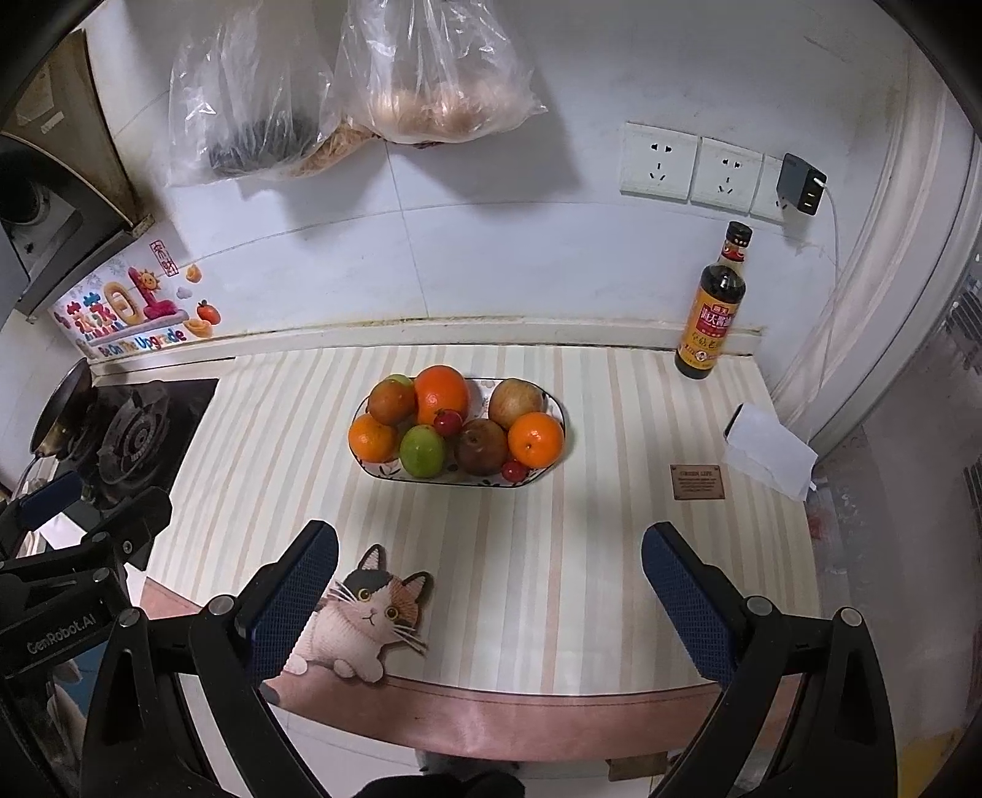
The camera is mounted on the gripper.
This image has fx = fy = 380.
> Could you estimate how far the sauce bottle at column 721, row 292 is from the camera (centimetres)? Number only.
39.5
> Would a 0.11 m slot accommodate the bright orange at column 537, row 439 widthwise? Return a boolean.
True
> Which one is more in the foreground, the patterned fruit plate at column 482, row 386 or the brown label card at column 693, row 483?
brown label card
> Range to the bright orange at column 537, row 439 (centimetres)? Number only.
40.8
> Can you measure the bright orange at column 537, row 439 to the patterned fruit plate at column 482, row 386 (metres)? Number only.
0.142
